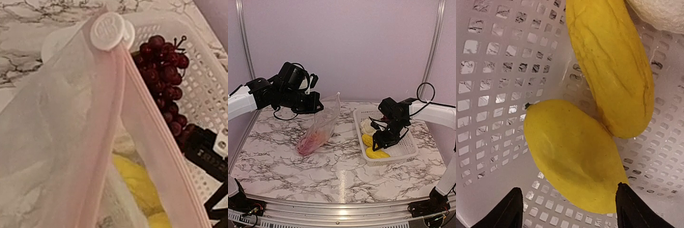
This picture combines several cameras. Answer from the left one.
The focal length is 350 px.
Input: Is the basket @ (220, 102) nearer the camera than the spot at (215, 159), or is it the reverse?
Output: It looks like the spot at (215, 159) is nearer.
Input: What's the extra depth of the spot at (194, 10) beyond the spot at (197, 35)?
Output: Around 0.24 m, I think.
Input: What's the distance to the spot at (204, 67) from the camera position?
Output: It's 0.51 m away.
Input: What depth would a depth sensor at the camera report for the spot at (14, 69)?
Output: I'd say 0.45 m.
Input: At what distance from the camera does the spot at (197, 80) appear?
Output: About 0.52 m from the camera.
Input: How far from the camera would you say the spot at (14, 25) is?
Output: Roughly 0.48 m.
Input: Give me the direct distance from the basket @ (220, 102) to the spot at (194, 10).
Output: My estimate is 0.32 m.
